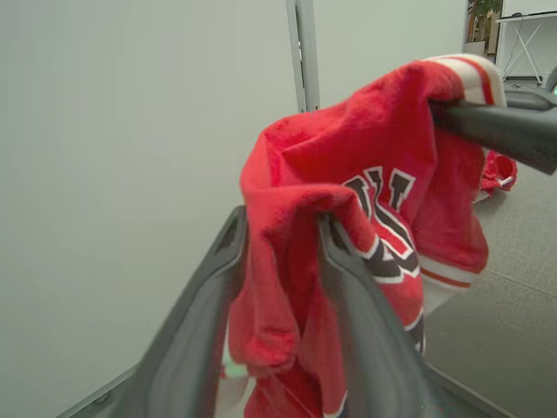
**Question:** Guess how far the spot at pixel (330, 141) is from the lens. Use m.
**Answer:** 0.127

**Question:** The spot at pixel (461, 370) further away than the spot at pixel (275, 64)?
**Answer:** no

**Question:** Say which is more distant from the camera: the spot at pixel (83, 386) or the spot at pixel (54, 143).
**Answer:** spot at pixel (83, 386)

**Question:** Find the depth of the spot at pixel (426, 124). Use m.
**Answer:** 0.126

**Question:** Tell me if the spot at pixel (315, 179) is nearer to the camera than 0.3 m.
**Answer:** yes

